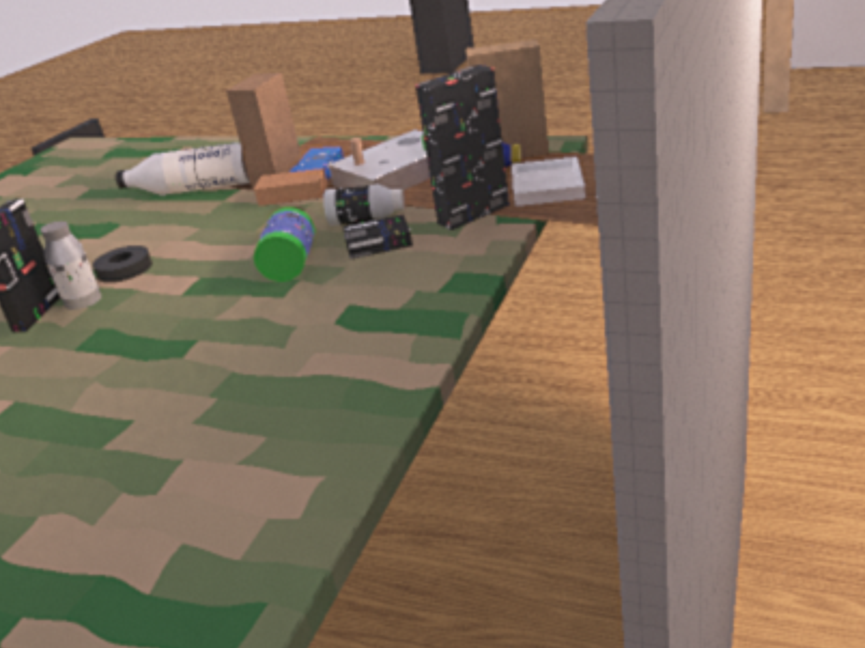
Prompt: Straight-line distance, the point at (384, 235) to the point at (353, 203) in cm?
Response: 10

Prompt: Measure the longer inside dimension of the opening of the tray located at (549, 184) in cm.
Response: 9

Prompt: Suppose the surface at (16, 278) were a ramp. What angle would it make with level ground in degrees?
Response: 89

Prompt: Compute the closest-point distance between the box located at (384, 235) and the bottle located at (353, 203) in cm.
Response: 3

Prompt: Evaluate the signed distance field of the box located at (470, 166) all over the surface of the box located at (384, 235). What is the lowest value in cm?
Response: 4

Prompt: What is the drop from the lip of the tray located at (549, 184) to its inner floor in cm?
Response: 1

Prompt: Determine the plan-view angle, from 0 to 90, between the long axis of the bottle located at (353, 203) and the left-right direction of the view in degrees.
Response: 3

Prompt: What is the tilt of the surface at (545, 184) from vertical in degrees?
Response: 86

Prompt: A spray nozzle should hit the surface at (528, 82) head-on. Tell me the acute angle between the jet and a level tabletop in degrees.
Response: 0

